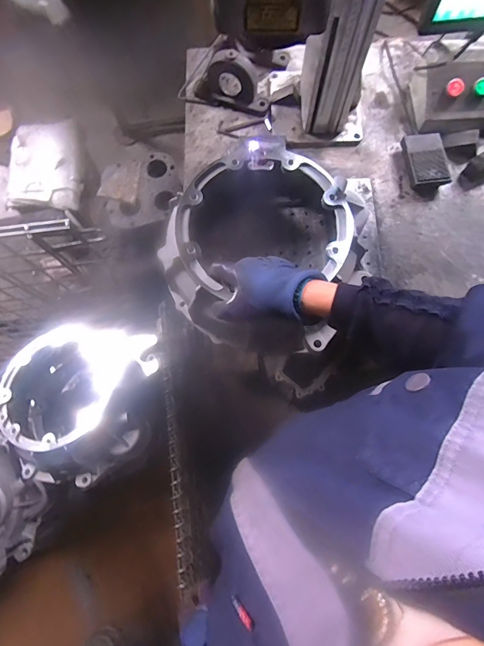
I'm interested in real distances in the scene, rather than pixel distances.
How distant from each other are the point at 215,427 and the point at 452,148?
88.7 centimetres

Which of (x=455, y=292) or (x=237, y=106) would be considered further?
(x=237, y=106)

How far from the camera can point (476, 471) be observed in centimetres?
17.0

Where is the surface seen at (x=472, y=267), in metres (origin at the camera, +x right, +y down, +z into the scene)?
(0.395, -0.095, 0.619)

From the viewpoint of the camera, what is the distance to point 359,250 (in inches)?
20.90

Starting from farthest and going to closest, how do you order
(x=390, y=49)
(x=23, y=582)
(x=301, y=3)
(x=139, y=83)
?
(x=139, y=83), (x=23, y=582), (x=390, y=49), (x=301, y=3)

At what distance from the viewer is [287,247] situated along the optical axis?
0.629m

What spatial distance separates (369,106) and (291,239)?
0.335 m

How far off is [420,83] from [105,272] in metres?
0.943

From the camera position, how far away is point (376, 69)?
2.457ft

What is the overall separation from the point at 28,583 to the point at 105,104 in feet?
5.675

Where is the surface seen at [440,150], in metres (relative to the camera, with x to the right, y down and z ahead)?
(0.357, -0.311, 0.650)

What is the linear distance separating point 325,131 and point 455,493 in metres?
0.676

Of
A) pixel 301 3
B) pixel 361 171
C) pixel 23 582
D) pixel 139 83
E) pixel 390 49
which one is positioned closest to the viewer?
pixel 301 3

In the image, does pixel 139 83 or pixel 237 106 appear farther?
pixel 139 83

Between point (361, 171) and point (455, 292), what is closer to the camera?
point (455, 292)

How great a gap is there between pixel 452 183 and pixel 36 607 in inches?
57.22

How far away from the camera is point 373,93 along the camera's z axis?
0.719m

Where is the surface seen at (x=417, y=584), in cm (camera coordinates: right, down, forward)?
(7.2, 10.7, 14.7)

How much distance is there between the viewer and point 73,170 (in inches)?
47.38

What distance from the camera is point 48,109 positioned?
63.09 inches

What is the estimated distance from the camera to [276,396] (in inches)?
50.10

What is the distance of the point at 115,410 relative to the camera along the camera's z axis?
696 millimetres
